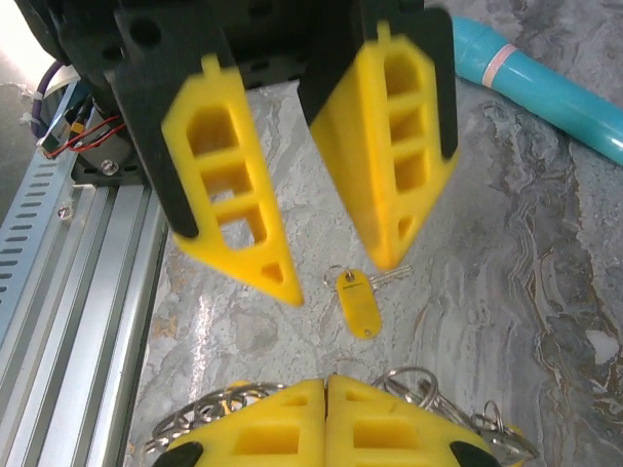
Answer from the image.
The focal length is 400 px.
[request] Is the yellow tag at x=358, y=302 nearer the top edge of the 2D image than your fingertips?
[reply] yes
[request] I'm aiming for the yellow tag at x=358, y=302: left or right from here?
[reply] right
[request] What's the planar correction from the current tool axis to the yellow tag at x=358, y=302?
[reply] right by 2 centimetres, down by 8 centimetres
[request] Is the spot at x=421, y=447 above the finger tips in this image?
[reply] no
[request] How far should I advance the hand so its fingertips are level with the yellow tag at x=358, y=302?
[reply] about 16 centimetres
